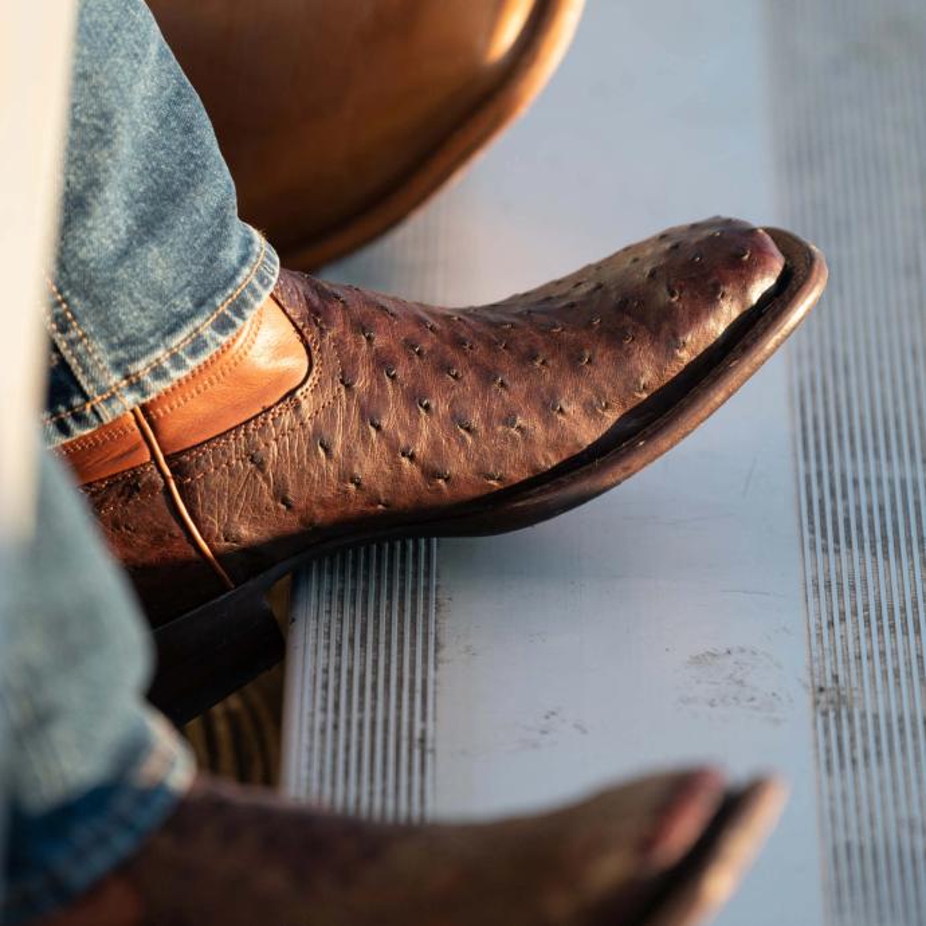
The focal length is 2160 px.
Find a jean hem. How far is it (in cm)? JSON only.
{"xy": [172, 353], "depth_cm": 73.5}
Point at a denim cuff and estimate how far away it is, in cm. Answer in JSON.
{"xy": [146, 341], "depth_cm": 72.7}
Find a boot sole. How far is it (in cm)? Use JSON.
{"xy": [530, 491], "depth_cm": 81.6}
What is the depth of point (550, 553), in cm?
84.4
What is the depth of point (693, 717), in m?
0.781
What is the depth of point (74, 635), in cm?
57.7
